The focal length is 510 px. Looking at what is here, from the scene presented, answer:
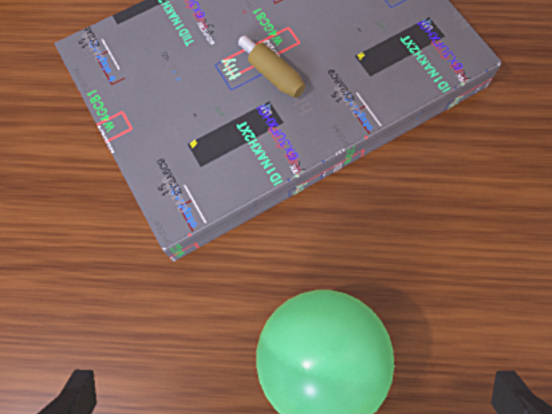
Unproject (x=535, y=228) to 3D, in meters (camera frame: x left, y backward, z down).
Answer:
(-0.124, -0.242, 0.010)

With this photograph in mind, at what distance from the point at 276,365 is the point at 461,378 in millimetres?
92

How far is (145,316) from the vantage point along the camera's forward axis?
234mm

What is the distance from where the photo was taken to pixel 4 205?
0.835ft

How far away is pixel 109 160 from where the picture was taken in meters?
0.26

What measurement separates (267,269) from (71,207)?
103 millimetres

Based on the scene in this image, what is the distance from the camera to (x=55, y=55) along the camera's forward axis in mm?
284

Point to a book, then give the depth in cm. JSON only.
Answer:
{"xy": [229, 117], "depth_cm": 24.3}

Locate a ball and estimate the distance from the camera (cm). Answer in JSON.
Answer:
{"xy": [324, 361], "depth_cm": 17.4}

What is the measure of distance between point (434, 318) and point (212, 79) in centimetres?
15.5

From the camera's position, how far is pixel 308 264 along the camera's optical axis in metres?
0.24

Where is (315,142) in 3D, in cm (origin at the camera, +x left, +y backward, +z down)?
(-1.9, -23.7, -3.0)

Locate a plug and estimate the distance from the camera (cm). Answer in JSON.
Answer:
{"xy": [273, 67], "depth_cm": 23.8}

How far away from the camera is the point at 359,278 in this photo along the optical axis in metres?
0.24

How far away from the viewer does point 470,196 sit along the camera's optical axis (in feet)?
0.82

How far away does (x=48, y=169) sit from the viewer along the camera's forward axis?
261 mm
